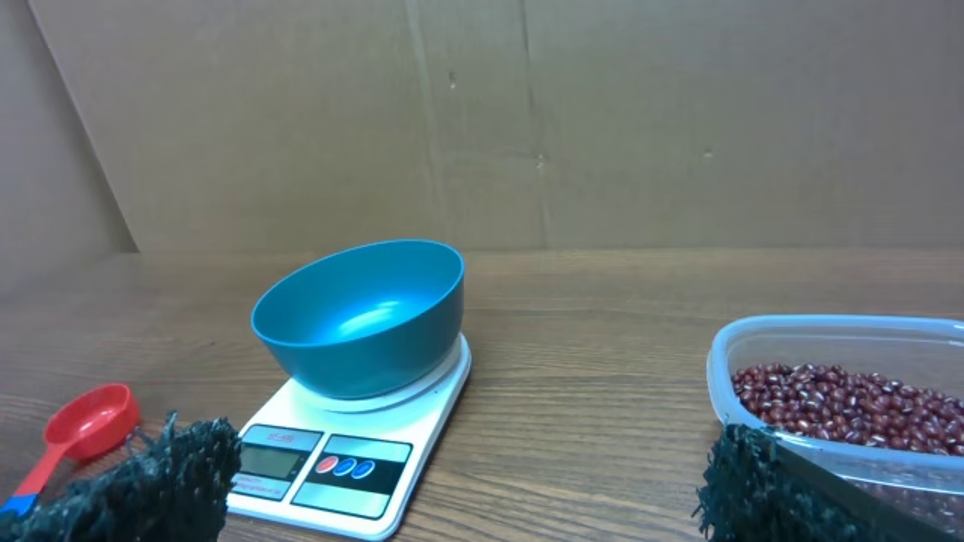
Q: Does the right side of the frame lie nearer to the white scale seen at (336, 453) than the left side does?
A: No
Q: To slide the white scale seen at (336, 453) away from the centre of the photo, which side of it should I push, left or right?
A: Right
